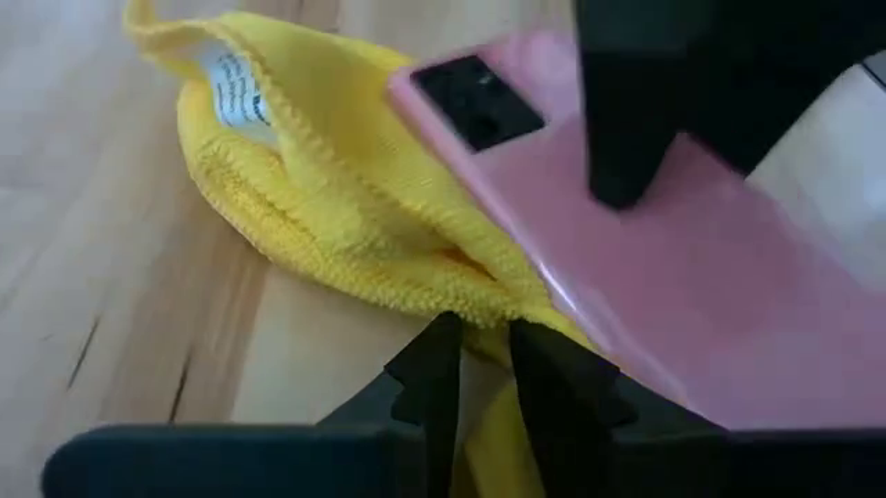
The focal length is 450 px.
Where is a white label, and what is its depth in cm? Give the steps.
Position in the image: (238, 101)
Endpoints: (221, 45), (249, 137)
Size in the image = √((249 - 221)² + (137 - 45)²) = 96 px
Actual size ≈ 2.5 cm
Depth = focal length × actual size / size in the image = 450 × 2.5 / 96 = 11.7 cm
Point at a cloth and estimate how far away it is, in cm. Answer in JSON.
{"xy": [342, 201], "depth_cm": 10.8}
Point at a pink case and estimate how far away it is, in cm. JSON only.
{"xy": [715, 303], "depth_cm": 10.0}
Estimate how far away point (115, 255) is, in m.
0.109
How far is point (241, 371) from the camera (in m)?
0.102
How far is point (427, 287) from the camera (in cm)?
10.8
